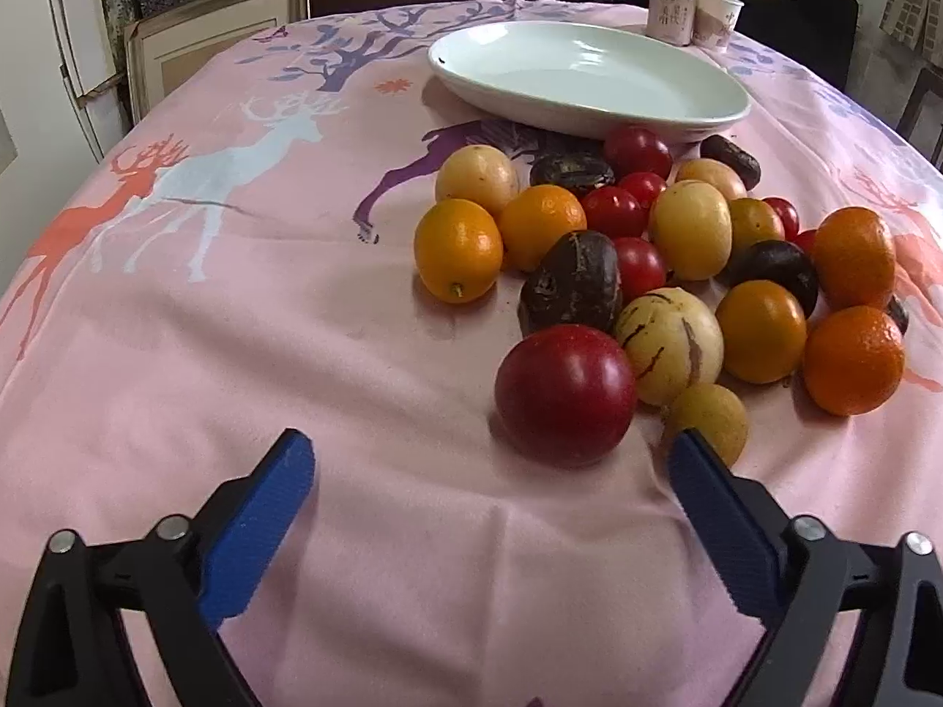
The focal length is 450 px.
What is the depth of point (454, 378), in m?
0.153
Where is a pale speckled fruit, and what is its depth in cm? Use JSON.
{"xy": [689, 213], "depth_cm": 16.7}
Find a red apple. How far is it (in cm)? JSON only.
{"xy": [567, 382], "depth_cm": 11.6}
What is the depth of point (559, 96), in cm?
31.6
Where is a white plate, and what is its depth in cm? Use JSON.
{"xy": [563, 77], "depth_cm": 34.6}
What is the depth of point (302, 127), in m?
0.292
